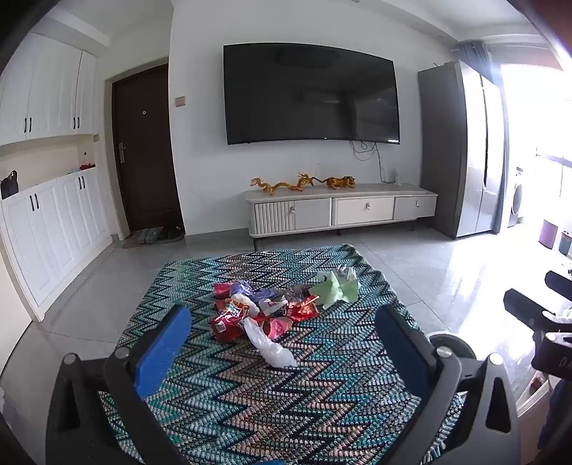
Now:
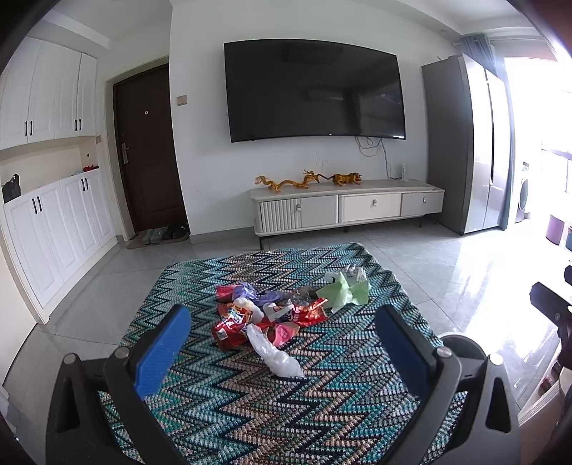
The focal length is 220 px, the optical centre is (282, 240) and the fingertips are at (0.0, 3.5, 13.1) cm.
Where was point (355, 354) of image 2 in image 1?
[345, 347]
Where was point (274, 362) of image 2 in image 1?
[269, 353]
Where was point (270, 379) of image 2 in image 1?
[265, 369]
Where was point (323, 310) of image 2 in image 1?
[315, 306]
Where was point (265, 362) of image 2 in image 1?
[260, 354]
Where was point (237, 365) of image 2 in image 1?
[234, 357]
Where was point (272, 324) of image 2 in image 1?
[267, 319]
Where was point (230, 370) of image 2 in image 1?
[227, 361]
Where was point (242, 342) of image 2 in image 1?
[239, 335]
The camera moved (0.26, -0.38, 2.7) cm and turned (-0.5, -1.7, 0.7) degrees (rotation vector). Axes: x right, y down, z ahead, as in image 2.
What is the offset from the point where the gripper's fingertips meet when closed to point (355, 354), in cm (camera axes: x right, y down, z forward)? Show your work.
Same point in image 1: (345, 347)
Lens distortion: too large to triangulate
Estimated depth ≈ 29.7 cm
Right of the camera ≈ 11.3 cm
Down from the camera ≈ 17.7 cm
Offset = (right, down, depth) - fingertips = (11.3, 17.7, 29.7) - (0.0, 3.5, 13.1) = (11.3, 14.2, 16.6) cm
Between the fingers? no
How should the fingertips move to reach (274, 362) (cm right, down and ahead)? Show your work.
Same point in image 1: (269, 353)
Lens distortion: too large to triangulate
Estimated depth ≈ 27.0 cm
Right of the camera ≈ -1.2 cm
Down from the camera ≈ 16.7 cm
Offset = (right, down, depth) - fingertips = (-1.2, 16.7, 27.0) - (0.0, 3.5, 13.1) = (-1.2, 13.2, 13.9) cm
Between the fingers? no
